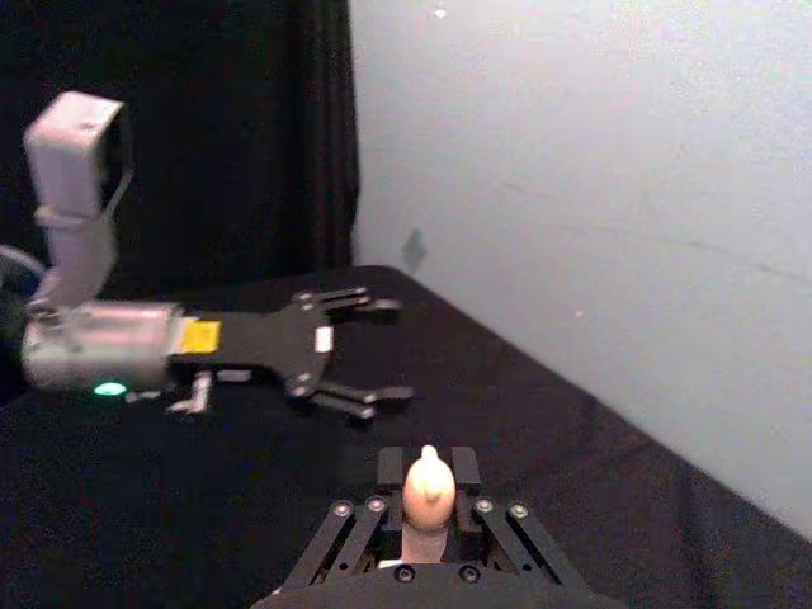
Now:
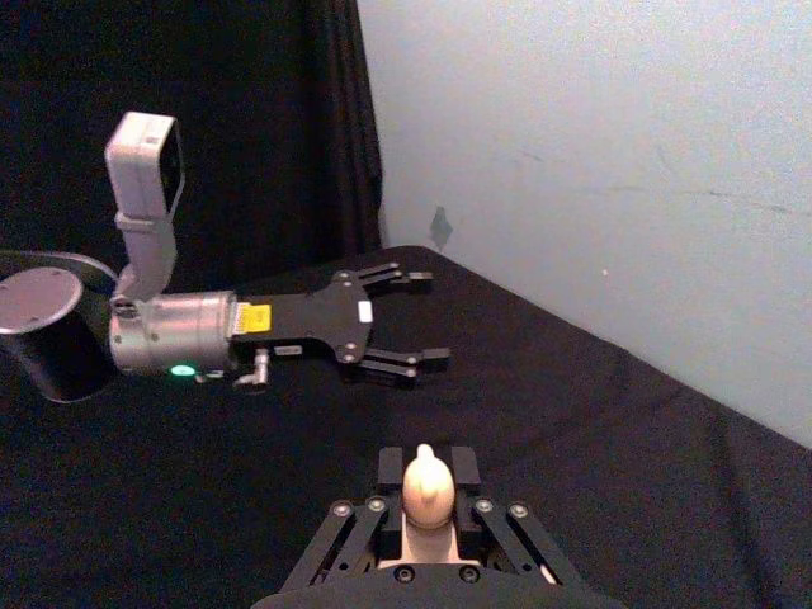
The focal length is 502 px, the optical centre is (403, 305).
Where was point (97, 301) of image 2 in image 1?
[14, 303]
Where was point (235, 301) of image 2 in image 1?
[179, 315]
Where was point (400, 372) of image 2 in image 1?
[354, 411]
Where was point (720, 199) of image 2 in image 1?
[703, 252]
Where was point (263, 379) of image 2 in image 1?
[200, 407]
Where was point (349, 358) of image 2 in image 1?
[300, 391]
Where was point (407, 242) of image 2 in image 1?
[379, 262]
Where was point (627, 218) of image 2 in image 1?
[606, 261]
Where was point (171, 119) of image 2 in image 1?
[119, 105]
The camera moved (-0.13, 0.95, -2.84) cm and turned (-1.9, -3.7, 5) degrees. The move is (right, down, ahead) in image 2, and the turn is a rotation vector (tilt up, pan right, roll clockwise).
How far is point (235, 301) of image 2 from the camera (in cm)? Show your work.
Same point in image 1: (179, 315)
Lens distortion: small
Corrected for the turn = (179, 315) rotated by (1.9, 3.7, -5) degrees = (218, 316)
Shift in x = 218 - 235 = -17 px
Pixels from centre = 218 - 403 = -185 px
Depth = (focal length · move right - pixels from centre · move ahead) / shift = (502 · (-0.13) - (-185) · (-2.84)) / (-17) = (-65.26 - 525.4) / (-17) = -590.66 / (-17) = 34.7 cm
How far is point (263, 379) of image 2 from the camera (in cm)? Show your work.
Same point in image 1: (200, 407)
Lens distortion: small
Corrected for the turn = (200, 407) rotated by (1.9, 3.7, -5) degrees = (247, 403)
Shift in y = 403 - 379 = 24 px
Pixels from centre = 403 - 305 = 98 px
Depth = (focal length · move down - pixels from centre · move ahead) / shift = (502 · 0.95 - 98 · (-2.84)) / 24 = (476.9 - (-278.32)) / 24 = 755.22 / 24 = 31.5 cm
